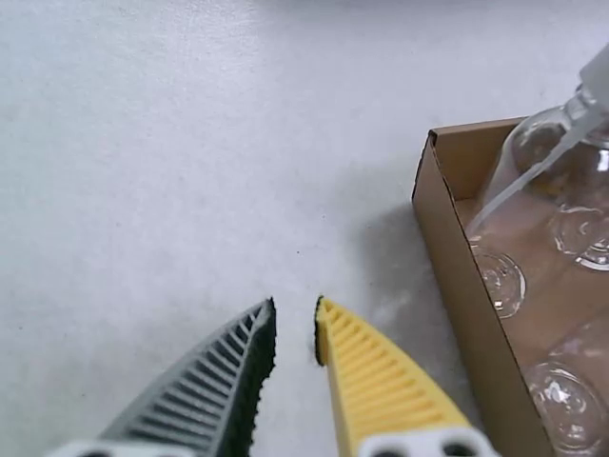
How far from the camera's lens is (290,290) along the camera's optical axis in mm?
203

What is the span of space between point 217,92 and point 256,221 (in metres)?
0.106

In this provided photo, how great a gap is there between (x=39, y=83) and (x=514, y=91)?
31.2 centimetres

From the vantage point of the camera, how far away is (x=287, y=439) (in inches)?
6.66

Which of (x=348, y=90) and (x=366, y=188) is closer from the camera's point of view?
(x=366, y=188)

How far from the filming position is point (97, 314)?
19.9 cm

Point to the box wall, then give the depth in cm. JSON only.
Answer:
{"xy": [457, 258], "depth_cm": 17.5}

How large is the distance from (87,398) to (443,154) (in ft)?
0.614

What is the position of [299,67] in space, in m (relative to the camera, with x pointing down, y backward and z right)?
(-0.110, -0.292, -0.003)

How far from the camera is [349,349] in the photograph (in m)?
0.101

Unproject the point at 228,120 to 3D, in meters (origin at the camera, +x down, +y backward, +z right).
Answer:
(-0.067, -0.266, -0.047)

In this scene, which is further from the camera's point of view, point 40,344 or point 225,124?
point 225,124

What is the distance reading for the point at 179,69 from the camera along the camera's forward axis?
0.294 meters

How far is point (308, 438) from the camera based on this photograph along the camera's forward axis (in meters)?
0.169

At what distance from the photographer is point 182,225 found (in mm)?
225

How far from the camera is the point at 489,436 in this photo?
165 millimetres

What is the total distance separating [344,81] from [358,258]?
0.132 meters

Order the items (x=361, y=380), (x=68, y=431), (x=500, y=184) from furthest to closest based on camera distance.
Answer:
(x=68, y=431) > (x=500, y=184) > (x=361, y=380)
